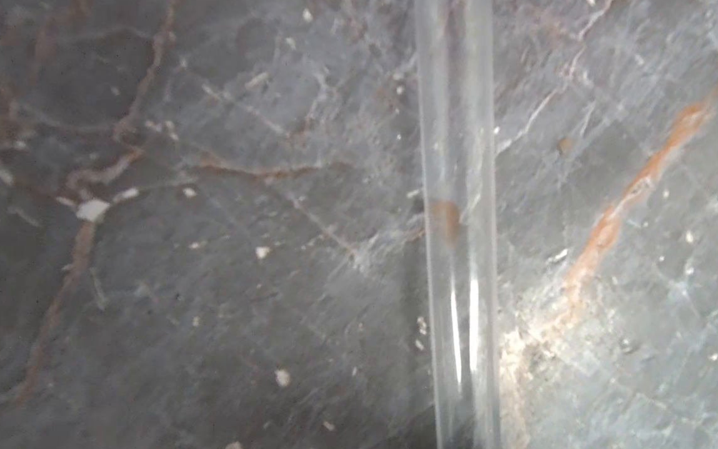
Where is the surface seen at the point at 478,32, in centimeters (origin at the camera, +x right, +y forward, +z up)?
(2.6, 9.1, 3.8)

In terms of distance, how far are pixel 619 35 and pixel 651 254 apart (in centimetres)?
4.8

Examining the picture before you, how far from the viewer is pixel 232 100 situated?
9.2cm

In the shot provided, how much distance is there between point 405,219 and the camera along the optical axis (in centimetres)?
9.2

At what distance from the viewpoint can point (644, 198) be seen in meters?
0.090

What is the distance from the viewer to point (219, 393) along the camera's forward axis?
0.304 ft

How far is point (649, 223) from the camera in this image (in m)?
0.090

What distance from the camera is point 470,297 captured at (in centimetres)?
9.1

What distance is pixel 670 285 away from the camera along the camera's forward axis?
0.090 metres

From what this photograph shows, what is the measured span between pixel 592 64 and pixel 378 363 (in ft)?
0.260

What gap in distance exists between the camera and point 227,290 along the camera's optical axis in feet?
0.303

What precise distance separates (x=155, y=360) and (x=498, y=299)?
0.073 m

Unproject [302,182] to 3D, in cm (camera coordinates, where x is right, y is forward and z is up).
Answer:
(-1.1, 9.2, 0.8)

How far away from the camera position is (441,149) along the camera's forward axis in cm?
9.1

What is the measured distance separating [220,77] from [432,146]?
43 mm

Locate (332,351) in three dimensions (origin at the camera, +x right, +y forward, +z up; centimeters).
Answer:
(-0.5, 9.2, -2.6)

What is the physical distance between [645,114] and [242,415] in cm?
11.1
